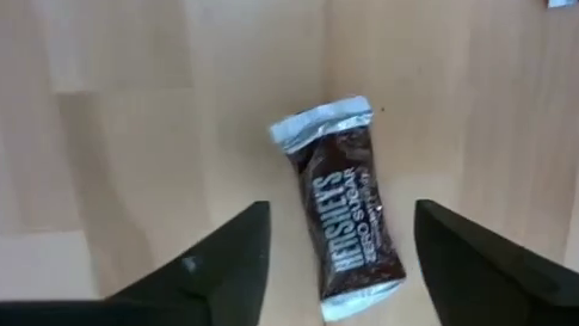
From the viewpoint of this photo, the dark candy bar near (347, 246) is 12.4 cm away.
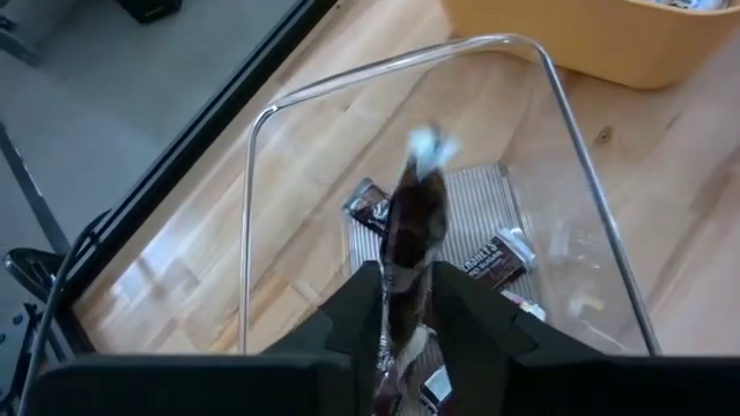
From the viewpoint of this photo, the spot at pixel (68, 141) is 180.0 cm away.
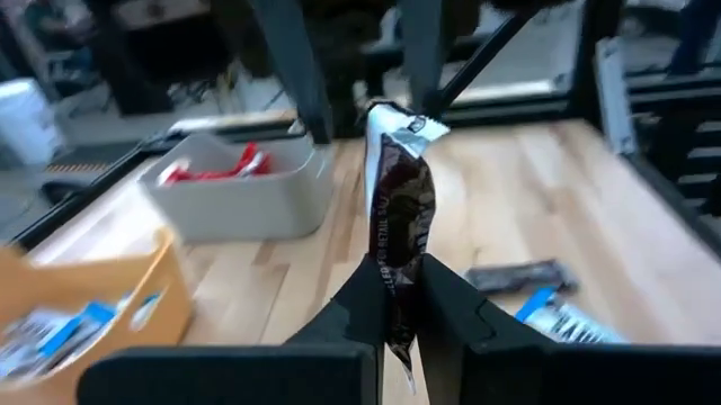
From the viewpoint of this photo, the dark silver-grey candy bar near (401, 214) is 8.6 cm away.
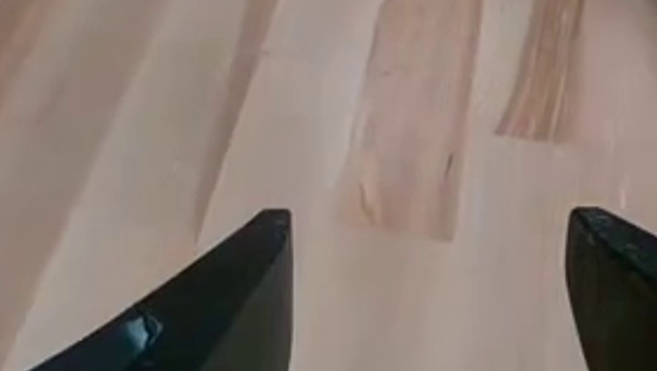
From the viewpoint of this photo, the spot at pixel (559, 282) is 25.6 cm away.
